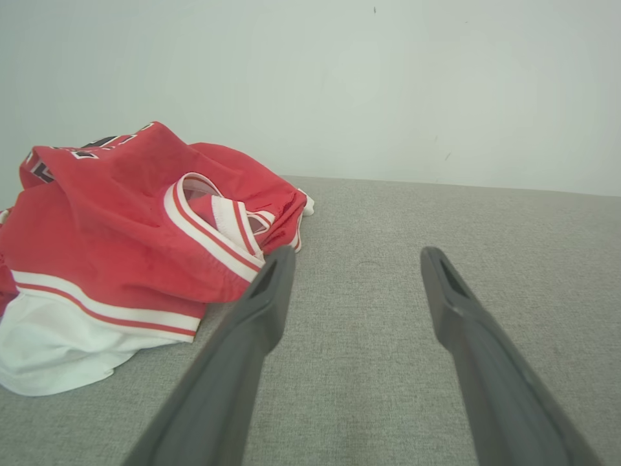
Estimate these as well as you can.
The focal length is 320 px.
The surface at (234,31) is at a depth of 58.1 centimeters.
Seen from the camera, of the surface at (409,117) and the surface at (489,419) the further one is the surface at (409,117).
Out of the surface at (88,351) and the surface at (434,33), closest to the camera is the surface at (88,351).
Looking through the camera, the surface at (88,132) is about 68.4 centimeters away.
From the surface at (409,117) to the surface at (234,31) it is 35.7 centimeters.
As far as I can tell, the surface at (77,310) is 21.2 centimeters from the camera.
